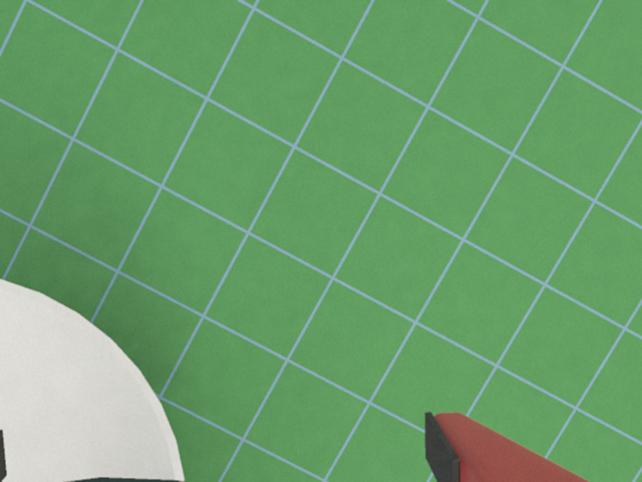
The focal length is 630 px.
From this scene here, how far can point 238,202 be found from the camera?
241 mm

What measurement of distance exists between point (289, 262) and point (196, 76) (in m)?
0.078

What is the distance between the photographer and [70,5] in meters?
0.229

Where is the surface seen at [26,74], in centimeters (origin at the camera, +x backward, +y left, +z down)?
(-23.1, 10.9, -6.1)

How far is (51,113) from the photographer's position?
23.3 centimetres

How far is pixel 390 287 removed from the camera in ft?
0.813

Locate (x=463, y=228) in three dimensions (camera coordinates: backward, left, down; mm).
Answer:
(-246, -55, -5)

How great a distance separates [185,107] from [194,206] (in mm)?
37

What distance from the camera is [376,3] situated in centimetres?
23.4

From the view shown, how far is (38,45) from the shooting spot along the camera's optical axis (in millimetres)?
230

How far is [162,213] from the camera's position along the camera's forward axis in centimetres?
24.0

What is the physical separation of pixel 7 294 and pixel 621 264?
0.227 metres

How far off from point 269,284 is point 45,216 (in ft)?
0.292

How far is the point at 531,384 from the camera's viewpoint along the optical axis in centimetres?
25.5
